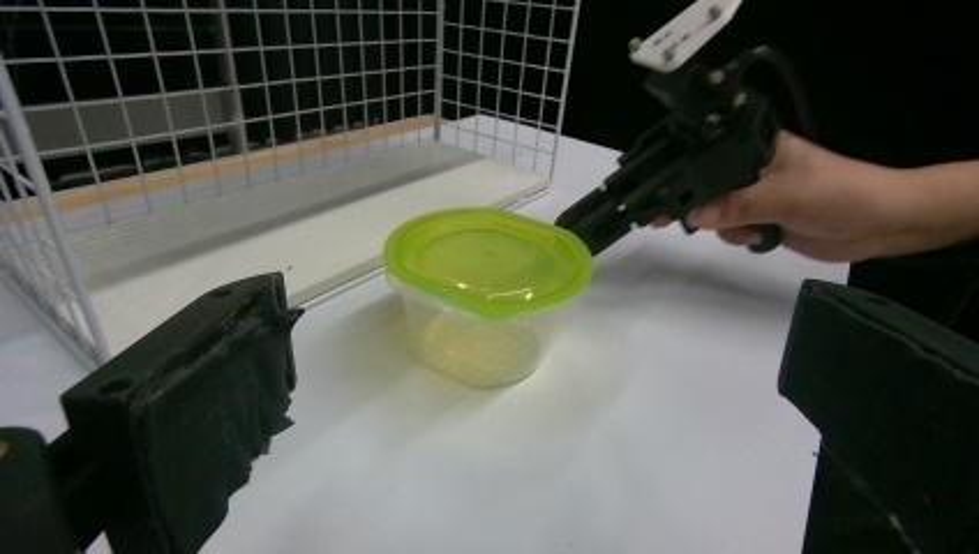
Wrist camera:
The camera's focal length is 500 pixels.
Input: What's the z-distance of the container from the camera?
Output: It's about 278 millimetres away.
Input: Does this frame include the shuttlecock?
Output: no
